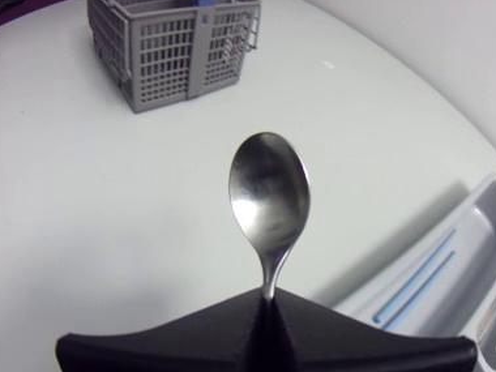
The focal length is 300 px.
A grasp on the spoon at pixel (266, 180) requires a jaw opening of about 2.4 cm.
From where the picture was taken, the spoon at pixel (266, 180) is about 9.8 cm away.
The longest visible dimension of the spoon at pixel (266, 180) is 4.5 cm.
